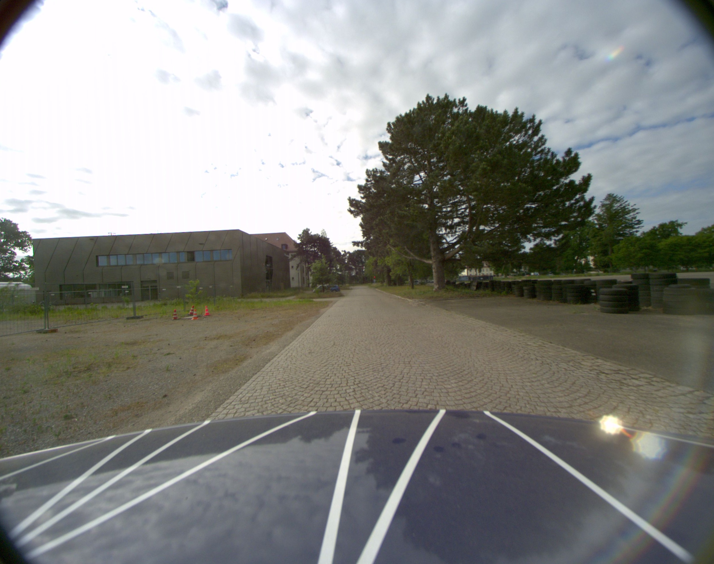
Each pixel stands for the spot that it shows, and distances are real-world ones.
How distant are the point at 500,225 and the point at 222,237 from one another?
35779 millimetres

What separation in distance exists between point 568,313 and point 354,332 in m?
8.22

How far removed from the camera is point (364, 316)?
12308mm

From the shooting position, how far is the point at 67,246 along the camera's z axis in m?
36.7

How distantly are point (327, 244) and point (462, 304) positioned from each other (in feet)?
199

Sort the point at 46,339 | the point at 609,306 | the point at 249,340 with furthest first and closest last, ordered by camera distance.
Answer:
1. the point at 46,339
2. the point at 609,306
3. the point at 249,340

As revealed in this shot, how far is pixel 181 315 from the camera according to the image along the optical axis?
14.6 meters

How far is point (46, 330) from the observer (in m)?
11.7

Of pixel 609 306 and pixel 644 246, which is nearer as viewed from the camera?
pixel 609 306

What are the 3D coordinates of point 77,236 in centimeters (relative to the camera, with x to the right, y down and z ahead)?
(-4123, -700, 3678)

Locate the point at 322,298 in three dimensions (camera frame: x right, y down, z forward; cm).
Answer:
(-396, 158, 2783)

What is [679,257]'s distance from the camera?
72.9m

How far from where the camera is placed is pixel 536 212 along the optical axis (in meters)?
19.3

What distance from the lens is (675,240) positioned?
246 feet

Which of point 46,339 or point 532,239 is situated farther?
point 532,239

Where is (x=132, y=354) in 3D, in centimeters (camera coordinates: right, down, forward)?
(-611, 186, 677)

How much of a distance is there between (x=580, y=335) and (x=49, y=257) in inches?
2348

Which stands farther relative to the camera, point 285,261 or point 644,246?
point 644,246

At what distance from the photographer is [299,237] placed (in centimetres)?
7155

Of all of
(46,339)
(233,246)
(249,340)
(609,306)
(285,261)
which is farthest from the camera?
(285,261)

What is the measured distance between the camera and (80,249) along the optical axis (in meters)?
36.7

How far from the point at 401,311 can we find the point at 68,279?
166 feet

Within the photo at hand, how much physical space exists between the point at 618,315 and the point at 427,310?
7.13 meters
